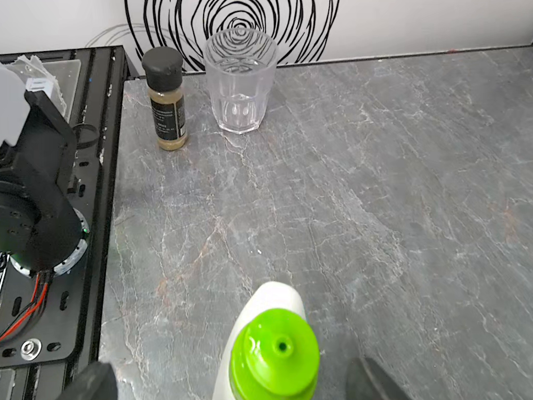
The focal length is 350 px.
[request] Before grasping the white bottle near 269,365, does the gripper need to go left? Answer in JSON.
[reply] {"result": false}
